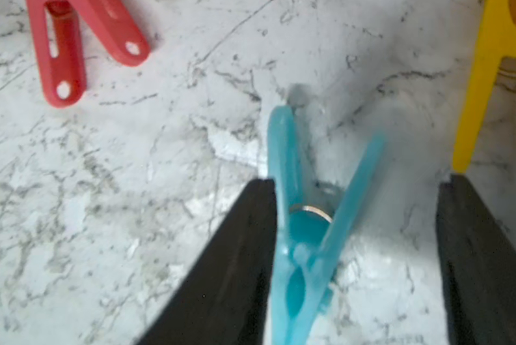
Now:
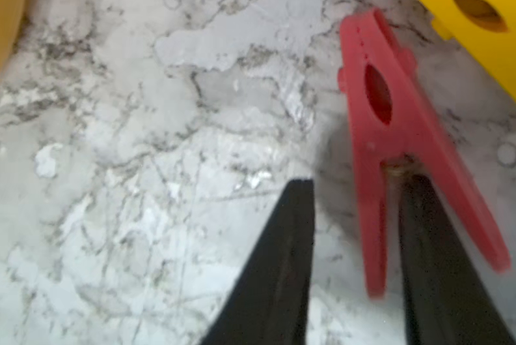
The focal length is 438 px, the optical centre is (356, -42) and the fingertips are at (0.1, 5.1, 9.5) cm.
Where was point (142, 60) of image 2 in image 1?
out of view
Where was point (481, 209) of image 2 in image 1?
[135, 15]
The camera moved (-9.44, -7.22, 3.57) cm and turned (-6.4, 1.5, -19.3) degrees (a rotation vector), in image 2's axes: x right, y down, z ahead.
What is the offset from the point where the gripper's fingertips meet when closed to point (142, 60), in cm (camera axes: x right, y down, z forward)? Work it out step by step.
Match in image 1: out of view, so can't triangulate
Estimated depth: about 11.1 cm
Right of the camera: about -5.4 cm
Down from the camera: about 2.4 cm
From the fingertips = (right, down, depth) - fingertips = (-5.4, 2.4, 11.1) - (0.1, 5.1, 9.5) = (-5.5, -2.7, 1.6) cm
Between the fingers? no
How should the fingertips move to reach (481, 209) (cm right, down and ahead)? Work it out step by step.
Match in image 1: (135, 15)
Lens distortion: small
Corrected for the turn = (135, 15) rotated by (6.4, -1.5, 19.3) degrees = (122, -112)
Shift in x = 122 - 481 = -359 px
Pixels from centre = 122 - 356 = -234 px
Depth = (focal length * move right - pixels from centre * move ahead) / shift = (438 * (-9.44) - (-234) * 3.57) / (-359) = (-4134.72 - (-835.38)) / (-359) = -3299.34 / (-359) = 9.2 cm
Right of the camera: about 2.6 cm
Down from the camera: about 4.9 cm
From the fingertips = (right, down, depth) - fingertips = (2.6, 4.9, 9.2) - (0.1, 5.1, 9.5) = (2.5, -0.2, -0.3) cm
Between the fingers? maybe
